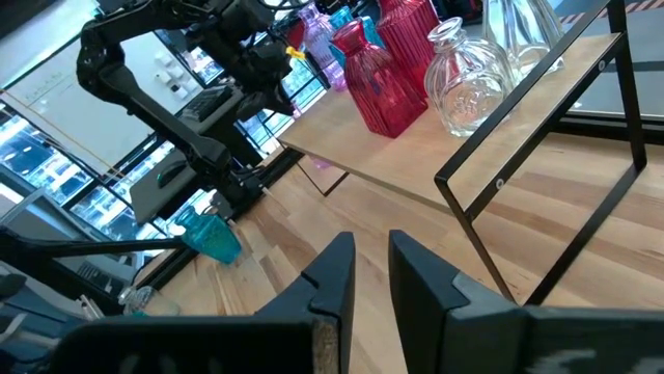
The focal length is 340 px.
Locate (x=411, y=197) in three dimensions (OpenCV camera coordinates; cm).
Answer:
(6.0, 0.8, 27.5)

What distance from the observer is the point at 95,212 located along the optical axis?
3036 mm

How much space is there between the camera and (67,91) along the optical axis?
2.65 metres

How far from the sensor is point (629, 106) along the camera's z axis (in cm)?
29.9

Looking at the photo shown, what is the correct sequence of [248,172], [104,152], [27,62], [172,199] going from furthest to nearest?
[104,152] → [27,62] → [172,199] → [248,172]

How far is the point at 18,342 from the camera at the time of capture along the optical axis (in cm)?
134.7

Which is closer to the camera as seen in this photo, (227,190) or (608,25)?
(608,25)

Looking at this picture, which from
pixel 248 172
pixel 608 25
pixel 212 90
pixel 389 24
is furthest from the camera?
pixel 212 90

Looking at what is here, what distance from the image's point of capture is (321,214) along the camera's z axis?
1.979 ft

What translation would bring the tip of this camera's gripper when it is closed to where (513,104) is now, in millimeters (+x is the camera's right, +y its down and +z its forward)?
(105, -74, 113)

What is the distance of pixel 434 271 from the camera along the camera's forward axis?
75mm

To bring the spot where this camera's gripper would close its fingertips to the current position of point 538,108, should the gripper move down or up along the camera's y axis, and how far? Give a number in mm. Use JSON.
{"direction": "up", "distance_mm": 78}

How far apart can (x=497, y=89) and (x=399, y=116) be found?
106 mm

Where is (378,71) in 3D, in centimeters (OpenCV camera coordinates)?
(3.8, -11.1, 32.1)

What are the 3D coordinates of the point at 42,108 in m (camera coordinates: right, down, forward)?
(-2.332, -0.621, 2.613)

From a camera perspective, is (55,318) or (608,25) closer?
(608,25)

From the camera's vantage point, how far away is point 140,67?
2798 millimetres

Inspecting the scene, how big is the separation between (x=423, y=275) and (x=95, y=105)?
11.203 ft

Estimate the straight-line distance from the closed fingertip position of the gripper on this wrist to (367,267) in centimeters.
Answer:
35.1

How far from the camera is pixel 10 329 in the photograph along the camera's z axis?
1362mm

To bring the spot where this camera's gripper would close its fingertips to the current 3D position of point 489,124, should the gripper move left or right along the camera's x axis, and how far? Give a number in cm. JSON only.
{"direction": "right", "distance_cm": 8.8}

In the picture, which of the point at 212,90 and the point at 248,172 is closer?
the point at 248,172

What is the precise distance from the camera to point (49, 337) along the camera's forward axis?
4.737 ft

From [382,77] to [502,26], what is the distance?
108 millimetres

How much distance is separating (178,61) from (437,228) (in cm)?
309.3

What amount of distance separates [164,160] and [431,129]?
52.87 inches

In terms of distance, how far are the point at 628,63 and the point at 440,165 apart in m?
0.17
